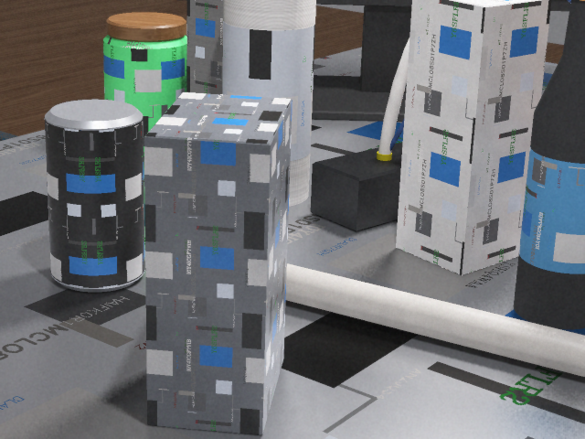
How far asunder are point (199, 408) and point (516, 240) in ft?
1.14

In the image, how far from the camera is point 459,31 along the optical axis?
817 millimetres

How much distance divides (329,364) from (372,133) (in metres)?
0.53

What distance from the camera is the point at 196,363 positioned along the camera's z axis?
0.63 meters

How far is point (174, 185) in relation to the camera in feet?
1.96

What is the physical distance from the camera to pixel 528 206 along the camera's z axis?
775mm

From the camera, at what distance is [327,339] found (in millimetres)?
755

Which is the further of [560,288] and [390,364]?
[560,288]

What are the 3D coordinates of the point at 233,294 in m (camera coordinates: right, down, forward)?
(-0.031, 0.039, 0.613)

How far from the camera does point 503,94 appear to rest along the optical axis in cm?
83.3

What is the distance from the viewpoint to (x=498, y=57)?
81.8cm

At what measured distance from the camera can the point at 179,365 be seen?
63.1cm

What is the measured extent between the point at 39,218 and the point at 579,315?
1.420ft

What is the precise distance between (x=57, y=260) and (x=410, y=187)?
0.27m

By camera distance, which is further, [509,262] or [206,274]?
[509,262]

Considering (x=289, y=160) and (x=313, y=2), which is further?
(x=313, y=2)

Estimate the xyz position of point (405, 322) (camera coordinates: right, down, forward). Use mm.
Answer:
(73, 66, 756)
